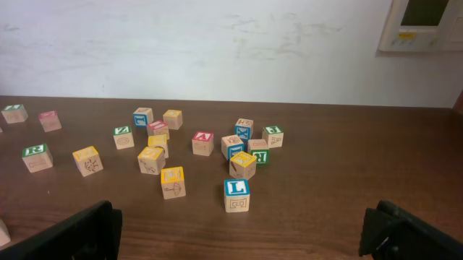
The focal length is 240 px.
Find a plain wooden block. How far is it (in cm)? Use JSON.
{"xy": [87, 159], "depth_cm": 36.3}
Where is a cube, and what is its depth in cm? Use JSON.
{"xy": [236, 187], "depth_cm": 30.5}
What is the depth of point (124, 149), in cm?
43.4
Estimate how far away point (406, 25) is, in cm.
54.4
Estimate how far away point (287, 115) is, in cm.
57.7
